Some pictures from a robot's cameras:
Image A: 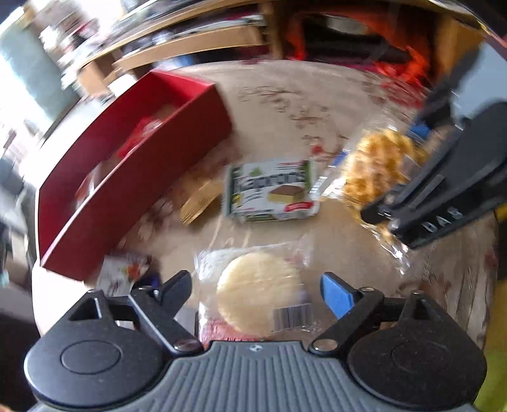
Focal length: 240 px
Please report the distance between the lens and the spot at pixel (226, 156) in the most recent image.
25.4 cm
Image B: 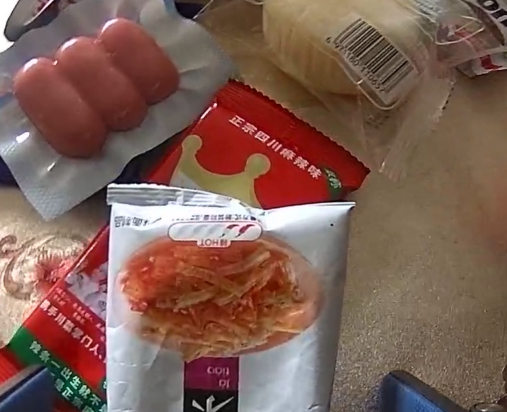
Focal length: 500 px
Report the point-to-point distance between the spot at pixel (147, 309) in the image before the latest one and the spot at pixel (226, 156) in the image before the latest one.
20.5 cm
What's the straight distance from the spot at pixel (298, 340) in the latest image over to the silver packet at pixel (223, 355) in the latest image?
1.9 cm
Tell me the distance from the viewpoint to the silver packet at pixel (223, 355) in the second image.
11.8 cm
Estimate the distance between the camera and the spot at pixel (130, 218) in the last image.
12.8 cm
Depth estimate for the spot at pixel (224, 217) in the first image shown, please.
22.1 cm
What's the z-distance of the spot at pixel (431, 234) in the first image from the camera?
8.2 cm
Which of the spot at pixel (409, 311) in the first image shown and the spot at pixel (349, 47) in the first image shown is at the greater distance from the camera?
the spot at pixel (349, 47) in the first image shown
